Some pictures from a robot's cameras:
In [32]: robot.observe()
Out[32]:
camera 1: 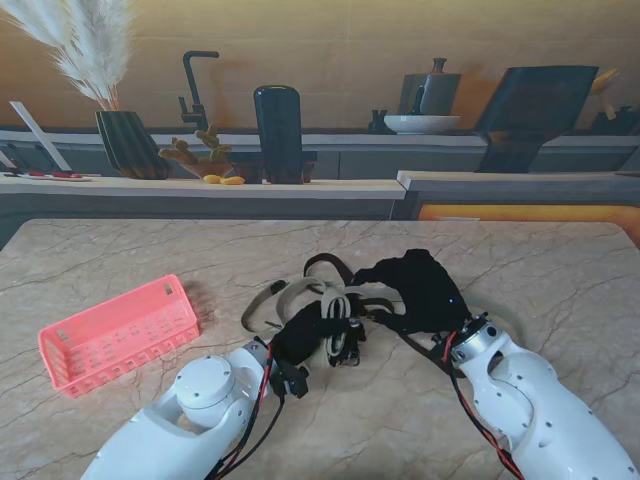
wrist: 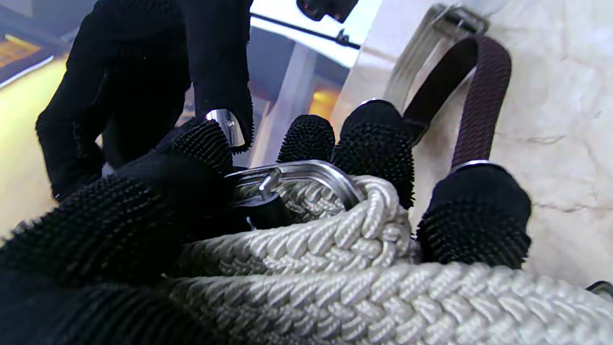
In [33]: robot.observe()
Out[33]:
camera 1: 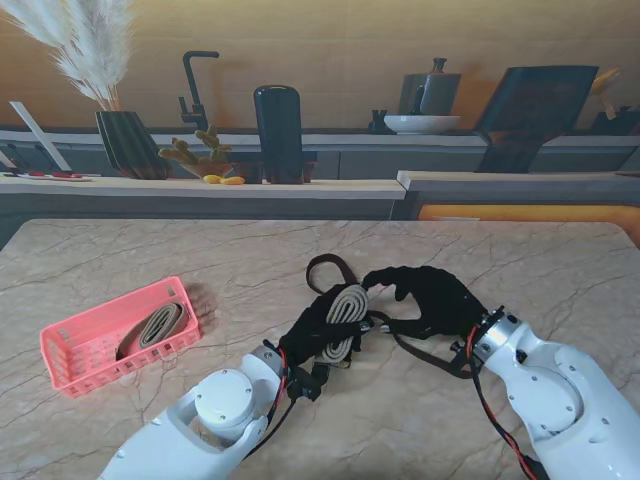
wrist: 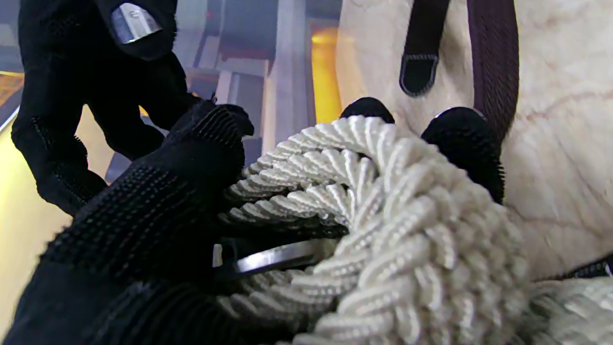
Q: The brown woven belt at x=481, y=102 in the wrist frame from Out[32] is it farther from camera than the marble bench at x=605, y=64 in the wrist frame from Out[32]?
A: Yes
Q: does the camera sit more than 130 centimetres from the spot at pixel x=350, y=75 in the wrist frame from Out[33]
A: No
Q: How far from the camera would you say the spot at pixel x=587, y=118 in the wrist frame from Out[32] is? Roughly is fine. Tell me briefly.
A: 20 centimetres or so.
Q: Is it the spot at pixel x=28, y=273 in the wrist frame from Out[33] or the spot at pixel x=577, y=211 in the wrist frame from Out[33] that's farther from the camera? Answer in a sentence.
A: The spot at pixel x=28, y=273 in the wrist frame from Out[33] is deeper.
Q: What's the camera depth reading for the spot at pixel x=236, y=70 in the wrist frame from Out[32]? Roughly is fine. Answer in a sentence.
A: Its depth is about 14 centimetres.
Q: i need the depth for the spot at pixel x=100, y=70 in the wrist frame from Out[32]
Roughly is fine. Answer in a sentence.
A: The spot at pixel x=100, y=70 in the wrist frame from Out[32] sits about 15 centimetres away.
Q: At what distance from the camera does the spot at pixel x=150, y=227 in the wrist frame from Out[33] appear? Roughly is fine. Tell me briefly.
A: Roughly 6 centimetres.
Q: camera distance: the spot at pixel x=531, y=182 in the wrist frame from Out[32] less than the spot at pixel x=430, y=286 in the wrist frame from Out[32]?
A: No
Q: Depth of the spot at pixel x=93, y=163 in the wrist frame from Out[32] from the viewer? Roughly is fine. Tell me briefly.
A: 15 centimetres.
